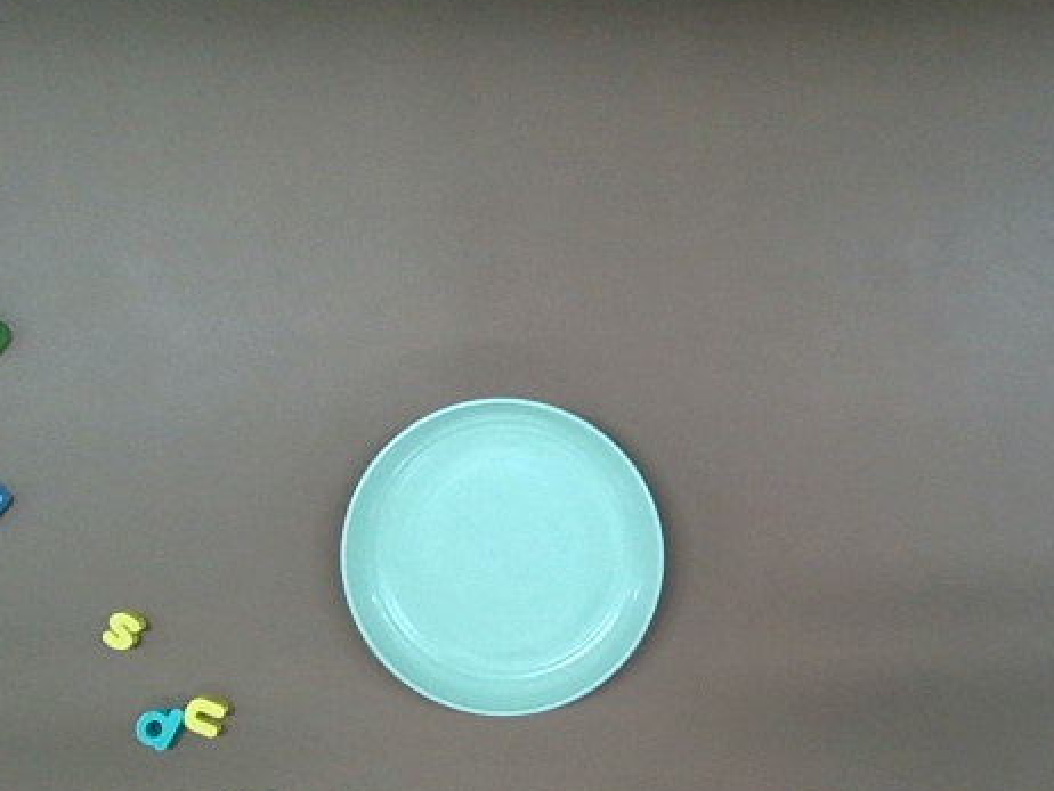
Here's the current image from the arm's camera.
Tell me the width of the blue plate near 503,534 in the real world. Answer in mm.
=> 199
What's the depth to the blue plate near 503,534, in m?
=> 0.563
